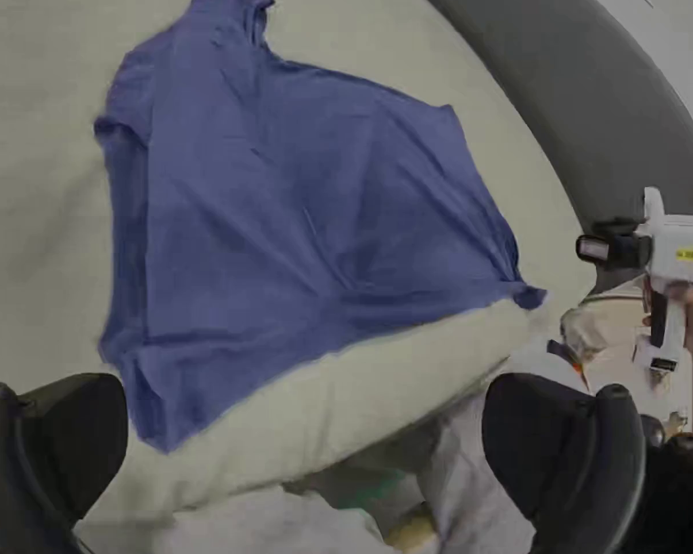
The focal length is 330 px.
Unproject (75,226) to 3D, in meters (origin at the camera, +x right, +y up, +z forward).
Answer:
(-0.206, 0.030, 0.191)

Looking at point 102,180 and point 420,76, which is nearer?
point 102,180

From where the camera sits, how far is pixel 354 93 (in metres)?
0.44

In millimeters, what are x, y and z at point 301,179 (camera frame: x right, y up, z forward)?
(-45, 100, 323)

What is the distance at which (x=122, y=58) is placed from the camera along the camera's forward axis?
9.62 inches

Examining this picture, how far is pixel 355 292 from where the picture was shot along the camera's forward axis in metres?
0.31

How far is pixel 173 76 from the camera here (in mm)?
277

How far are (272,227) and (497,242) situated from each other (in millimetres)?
391

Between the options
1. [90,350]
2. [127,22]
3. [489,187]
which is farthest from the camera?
[489,187]

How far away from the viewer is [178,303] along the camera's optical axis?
217mm

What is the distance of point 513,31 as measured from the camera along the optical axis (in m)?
0.86

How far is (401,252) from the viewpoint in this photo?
37.0 cm

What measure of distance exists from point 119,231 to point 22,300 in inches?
3.75

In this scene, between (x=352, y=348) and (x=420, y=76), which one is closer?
(x=352, y=348)

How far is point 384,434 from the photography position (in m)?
0.28

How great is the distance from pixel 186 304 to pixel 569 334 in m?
1.07

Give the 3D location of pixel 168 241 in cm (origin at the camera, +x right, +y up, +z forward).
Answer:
(-13.6, 2.4, 22.6)

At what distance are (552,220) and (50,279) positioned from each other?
0.93m

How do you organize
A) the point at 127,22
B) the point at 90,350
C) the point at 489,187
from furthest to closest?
1. the point at 489,187
2. the point at 127,22
3. the point at 90,350

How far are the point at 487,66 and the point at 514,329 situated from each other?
1.04m

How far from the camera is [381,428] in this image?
0.29 meters

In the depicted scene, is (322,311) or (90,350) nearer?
(90,350)

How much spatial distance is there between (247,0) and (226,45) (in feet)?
0.47
